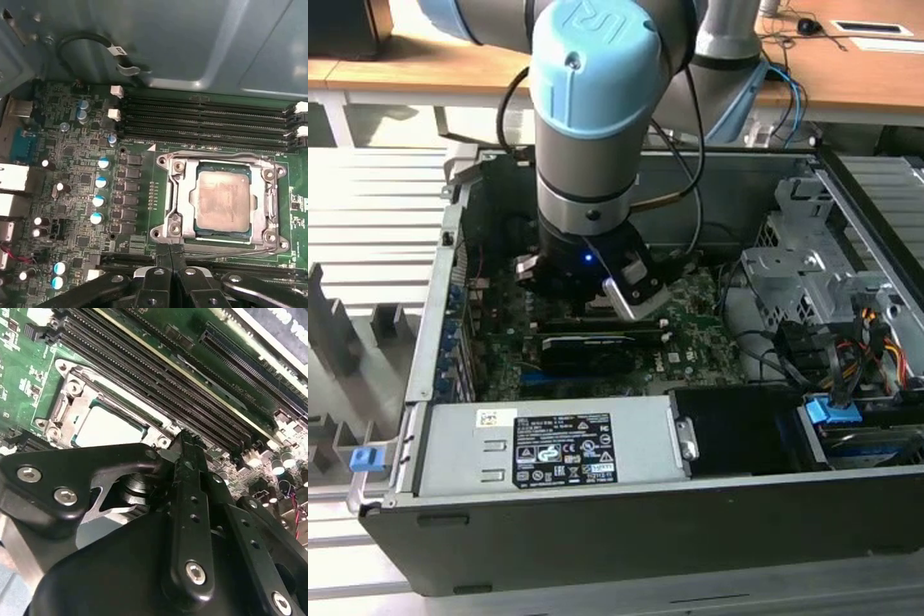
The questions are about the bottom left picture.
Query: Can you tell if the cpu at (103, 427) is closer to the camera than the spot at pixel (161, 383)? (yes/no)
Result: no
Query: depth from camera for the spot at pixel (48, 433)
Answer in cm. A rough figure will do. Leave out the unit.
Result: 20
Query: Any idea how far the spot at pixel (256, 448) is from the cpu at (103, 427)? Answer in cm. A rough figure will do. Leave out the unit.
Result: 10
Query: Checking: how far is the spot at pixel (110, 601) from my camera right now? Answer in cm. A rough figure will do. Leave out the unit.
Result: 6
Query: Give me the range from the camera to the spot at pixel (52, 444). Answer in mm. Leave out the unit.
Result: 206
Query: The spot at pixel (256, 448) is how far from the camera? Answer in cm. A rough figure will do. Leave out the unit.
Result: 16
